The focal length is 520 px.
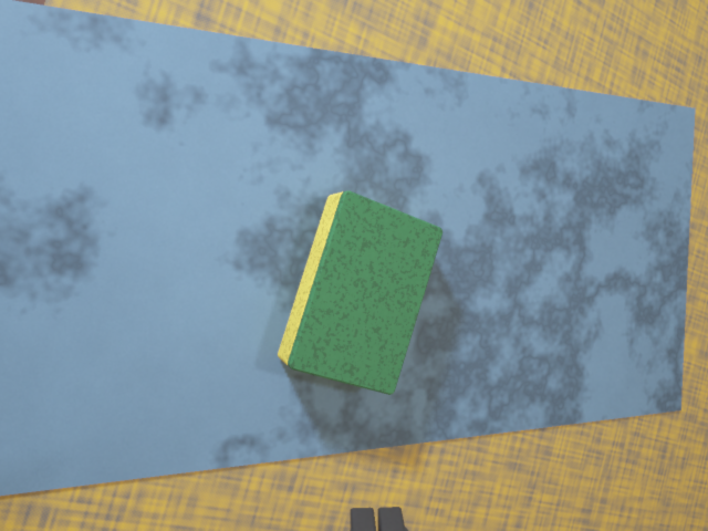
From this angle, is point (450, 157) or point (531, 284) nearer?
point (450, 157)

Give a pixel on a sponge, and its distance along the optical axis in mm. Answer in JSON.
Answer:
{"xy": [360, 293], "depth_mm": 270}

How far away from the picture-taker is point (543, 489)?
36.0 centimetres

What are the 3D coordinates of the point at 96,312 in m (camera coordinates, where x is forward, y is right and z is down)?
(0.247, -0.126, 0.023)

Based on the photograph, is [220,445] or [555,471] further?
[555,471]

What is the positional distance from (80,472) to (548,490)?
0.30 m

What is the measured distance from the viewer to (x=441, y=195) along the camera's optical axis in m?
0.32

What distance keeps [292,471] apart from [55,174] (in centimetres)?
19.9

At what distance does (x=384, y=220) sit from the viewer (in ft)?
0.90

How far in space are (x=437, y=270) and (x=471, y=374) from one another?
72 millimetres

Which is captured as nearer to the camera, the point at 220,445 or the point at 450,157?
the point at 220,445

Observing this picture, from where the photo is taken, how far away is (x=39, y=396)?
23.9 centimetres

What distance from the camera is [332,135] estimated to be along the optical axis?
0.951ft

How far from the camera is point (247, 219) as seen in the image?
27.4cm

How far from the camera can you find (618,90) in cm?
37.0

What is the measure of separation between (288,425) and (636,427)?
0.880 feet

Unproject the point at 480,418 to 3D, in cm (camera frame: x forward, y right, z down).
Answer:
(33.6, 8.1, 9.9)

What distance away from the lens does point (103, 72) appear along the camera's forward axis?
0.24 meters
